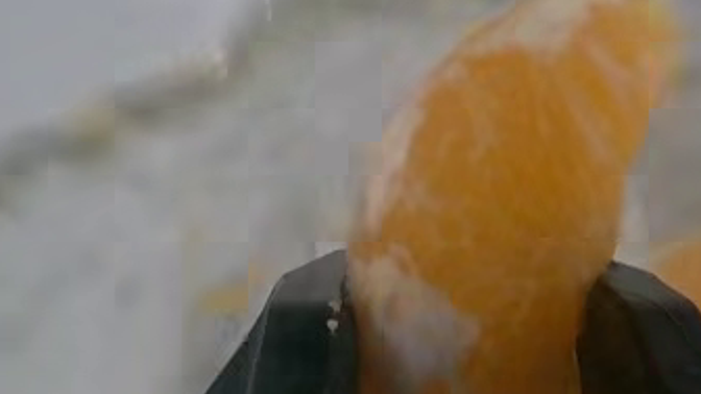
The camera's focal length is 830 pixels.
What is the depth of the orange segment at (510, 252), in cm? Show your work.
Actual size ≈ 2.4 cm
Endpoints: (360, 215), (597, 274)
Apparent size = √((597 − 360)² + (274 − 215)²) = 244 px
Depth = focal length × actual size ÷ apparent size = 830 × 2.4 ÷ 244 = 8.2 cm
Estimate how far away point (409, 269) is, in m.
0.080
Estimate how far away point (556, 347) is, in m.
0.081
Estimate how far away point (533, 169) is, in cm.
8.0
